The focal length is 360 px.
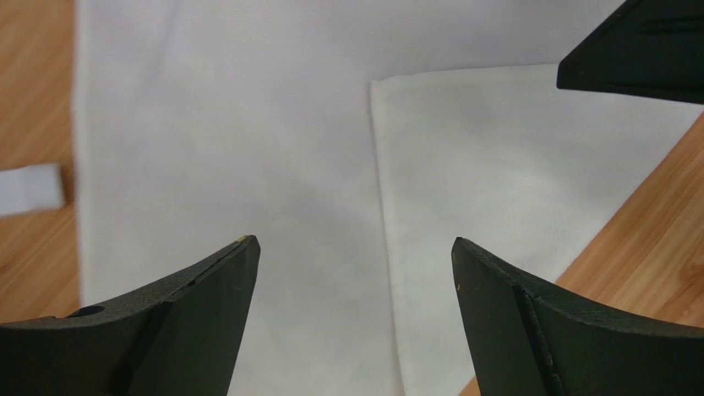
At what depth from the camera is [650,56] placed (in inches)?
4.99

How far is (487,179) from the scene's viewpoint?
0.249 m

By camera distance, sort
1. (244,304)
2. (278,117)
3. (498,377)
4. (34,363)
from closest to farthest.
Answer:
(34,363) → (498,377) → (244,304) → (278,117)

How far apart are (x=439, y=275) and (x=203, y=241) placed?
0.166m

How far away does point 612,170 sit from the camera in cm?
24.9

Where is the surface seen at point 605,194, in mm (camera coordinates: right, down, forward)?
(175, -5, 249)

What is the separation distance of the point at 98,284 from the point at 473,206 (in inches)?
10.59

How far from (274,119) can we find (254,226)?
76 mm

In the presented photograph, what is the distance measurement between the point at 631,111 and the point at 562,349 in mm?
253

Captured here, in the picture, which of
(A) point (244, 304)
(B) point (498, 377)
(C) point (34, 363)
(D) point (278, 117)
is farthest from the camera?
(D) point (278, 117)

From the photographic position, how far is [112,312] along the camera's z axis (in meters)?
0.071

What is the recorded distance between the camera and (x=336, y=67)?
0.249m

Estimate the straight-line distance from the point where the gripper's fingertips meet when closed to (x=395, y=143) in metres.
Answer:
0.119

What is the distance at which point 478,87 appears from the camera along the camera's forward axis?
0.249 metres

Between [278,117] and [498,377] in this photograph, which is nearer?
[498,377]

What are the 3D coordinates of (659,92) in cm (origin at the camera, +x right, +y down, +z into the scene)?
(10.9, -3.9, 12.7)

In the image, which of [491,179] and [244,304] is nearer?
[244,304]

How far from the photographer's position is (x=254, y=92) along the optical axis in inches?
9.78

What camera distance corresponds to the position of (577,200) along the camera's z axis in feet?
0.818

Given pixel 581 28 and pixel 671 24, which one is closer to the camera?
pixel 671 24

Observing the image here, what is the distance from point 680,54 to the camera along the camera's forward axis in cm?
12.0

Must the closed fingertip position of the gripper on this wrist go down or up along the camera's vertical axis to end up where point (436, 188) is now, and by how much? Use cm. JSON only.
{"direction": "up", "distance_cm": 2.8}

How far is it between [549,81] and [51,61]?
0.351 meters

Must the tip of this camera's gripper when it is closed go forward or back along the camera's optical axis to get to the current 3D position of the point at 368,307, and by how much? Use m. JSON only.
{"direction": "forward", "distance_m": 0.100}

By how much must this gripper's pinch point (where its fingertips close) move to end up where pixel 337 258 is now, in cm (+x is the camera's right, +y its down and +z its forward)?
(-1.3, 2.0, 10.0)

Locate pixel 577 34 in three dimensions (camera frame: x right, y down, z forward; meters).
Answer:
(0.156, -0.117, 0.249)

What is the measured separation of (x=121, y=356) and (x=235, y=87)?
0.717 ft
